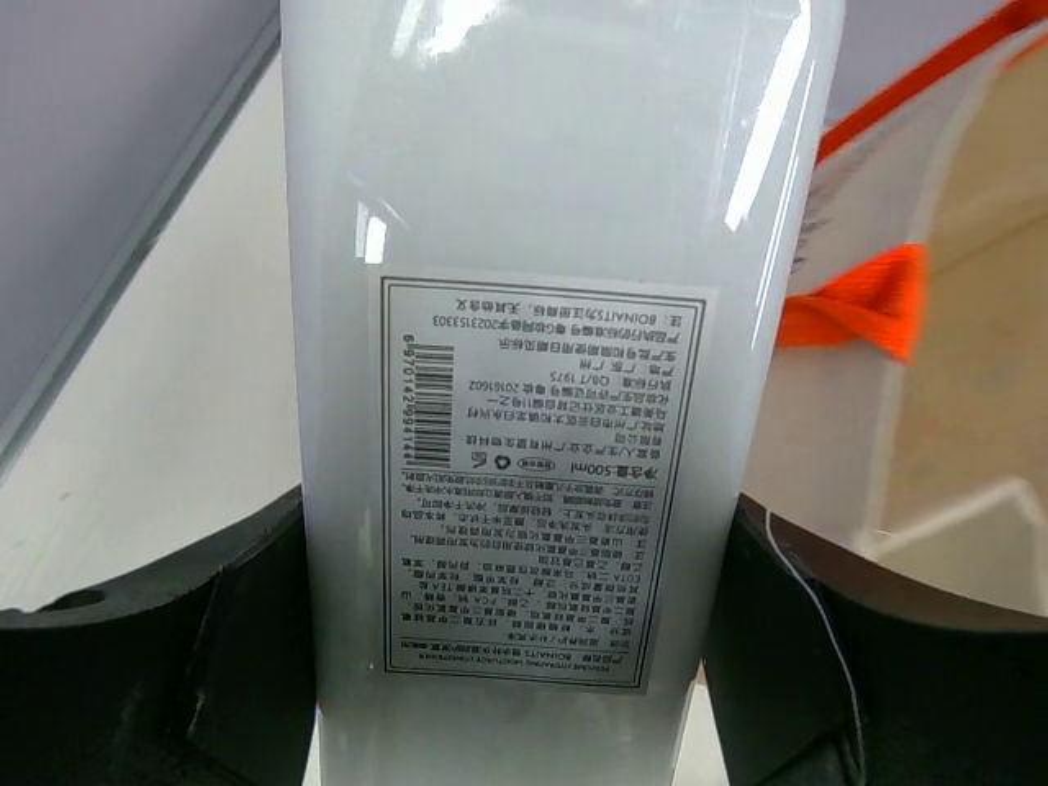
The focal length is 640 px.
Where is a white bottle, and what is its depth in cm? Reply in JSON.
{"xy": [547, 192], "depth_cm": 8.1}
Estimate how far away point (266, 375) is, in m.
0.378
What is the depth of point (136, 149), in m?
0.379
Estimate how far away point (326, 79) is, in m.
0.077
